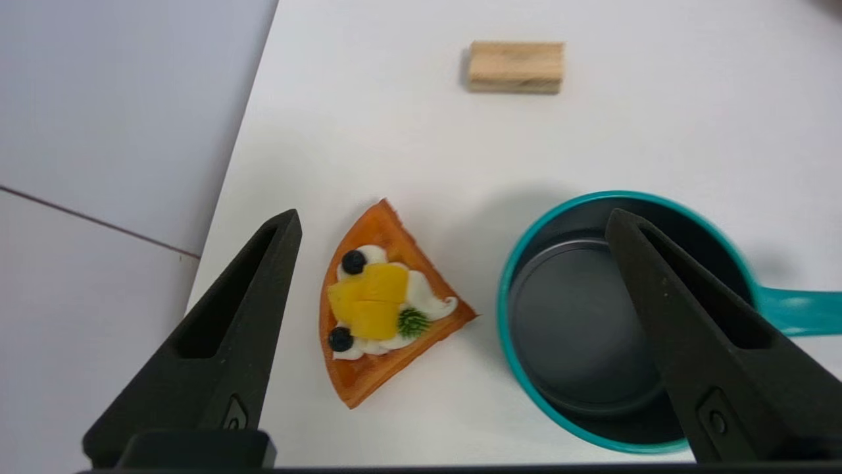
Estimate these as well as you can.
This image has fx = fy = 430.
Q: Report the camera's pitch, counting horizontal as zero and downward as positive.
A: 73°.
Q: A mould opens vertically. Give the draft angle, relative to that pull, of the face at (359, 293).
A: 88°.
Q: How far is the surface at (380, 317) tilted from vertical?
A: 64°.
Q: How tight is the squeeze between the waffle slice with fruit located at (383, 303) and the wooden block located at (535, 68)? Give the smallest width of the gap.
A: 10.3 centimetres.
